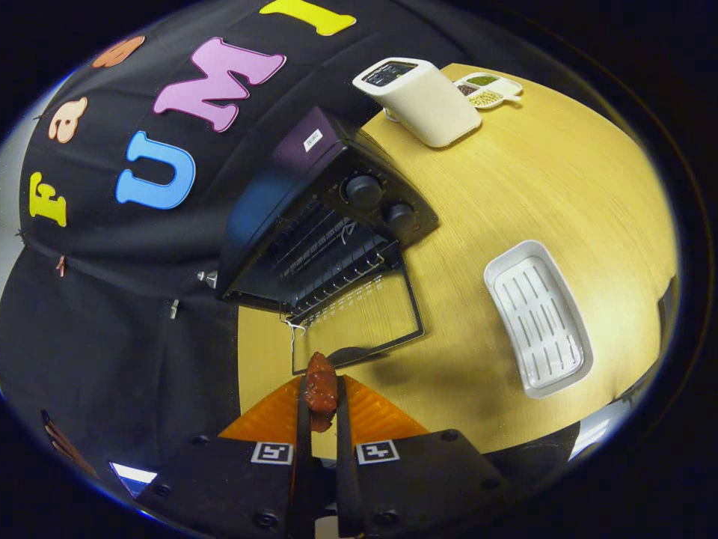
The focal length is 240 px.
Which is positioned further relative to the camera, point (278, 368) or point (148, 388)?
point (148, 388)

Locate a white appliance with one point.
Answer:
[420, 101]

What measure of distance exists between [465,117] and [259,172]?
366mm

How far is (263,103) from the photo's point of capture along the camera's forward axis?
52.5 cm

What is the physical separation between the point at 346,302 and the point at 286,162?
26.6 cm

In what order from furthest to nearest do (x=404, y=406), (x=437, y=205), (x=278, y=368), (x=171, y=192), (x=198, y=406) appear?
(x=198, y=406), (x=171, y=192), (x=278, y=368), (x=437, y=205), (x=404, y=406)

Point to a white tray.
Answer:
[536,318]

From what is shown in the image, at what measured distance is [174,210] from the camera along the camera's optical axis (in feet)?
2.26

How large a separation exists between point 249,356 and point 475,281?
66.3cm

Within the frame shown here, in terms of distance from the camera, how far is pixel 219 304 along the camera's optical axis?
1020 mm

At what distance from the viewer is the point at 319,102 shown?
0.57 m

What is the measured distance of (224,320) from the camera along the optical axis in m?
1.03

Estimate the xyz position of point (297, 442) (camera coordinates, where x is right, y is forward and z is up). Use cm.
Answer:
(-1.9, 6.6, -7.3)

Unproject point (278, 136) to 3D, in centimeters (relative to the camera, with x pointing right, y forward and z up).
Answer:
(-23.0, 63.3, 48.4)

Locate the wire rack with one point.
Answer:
(327, 258)

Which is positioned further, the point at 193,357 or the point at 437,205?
the point at 193,357

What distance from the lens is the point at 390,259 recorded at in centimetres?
33.5

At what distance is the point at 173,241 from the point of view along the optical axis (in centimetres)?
76.7

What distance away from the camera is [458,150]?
333 mm

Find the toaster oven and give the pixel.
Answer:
(319, 224)

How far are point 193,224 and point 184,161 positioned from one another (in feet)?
0.96

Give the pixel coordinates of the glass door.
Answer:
(357,318)

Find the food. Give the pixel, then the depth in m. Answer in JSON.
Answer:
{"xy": [321, 391], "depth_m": 0.107}
